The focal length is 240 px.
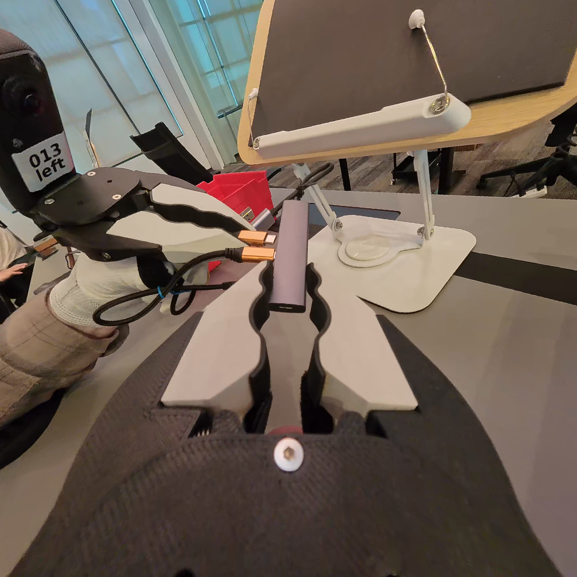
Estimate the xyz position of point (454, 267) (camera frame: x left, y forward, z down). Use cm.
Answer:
(-19.3, 28.2, -2.5)

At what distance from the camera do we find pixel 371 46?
0.701ft

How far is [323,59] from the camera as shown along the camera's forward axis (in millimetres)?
247

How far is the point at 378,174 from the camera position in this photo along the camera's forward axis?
7.655 feet

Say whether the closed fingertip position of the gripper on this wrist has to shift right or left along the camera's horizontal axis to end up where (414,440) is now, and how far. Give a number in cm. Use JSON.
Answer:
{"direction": "right", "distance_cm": 2.9}

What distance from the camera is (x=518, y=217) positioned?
0.314 meters

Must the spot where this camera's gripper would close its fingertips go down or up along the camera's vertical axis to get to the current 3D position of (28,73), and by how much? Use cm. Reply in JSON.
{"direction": "up", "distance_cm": 10.1}

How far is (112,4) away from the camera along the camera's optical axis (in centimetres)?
355.0

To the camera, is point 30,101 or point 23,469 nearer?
point 30,101

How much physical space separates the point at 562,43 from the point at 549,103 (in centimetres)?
3.1

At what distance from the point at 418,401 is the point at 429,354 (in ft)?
0.616

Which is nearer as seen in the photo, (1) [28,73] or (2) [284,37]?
(1) [28,73]

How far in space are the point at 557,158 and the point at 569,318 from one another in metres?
1.718

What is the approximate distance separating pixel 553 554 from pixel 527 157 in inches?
98.43

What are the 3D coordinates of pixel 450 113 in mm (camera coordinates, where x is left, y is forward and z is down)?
(-108, 161, -116)

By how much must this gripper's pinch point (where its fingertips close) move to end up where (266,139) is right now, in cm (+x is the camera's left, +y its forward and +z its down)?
(2.5, 11.8, -15.2)

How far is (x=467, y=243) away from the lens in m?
0.303

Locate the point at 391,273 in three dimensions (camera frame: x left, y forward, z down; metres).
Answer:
(-0.131, 0.306, -0.019)

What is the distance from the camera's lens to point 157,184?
19.8cm

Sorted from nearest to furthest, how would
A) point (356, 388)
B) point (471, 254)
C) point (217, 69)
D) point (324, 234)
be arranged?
point (356, 388) < point (471, 254) < point (324, 234) < point (217, 69)

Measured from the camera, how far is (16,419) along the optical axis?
30.7 centimetres

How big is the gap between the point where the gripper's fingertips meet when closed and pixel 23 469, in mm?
387

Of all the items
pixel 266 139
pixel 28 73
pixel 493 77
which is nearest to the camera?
pixel 28 73

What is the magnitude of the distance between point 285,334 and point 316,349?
220mm

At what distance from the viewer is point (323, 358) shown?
0.248 feet

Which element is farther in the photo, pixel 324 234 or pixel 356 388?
pixel 324 234

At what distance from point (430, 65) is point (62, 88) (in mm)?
5477
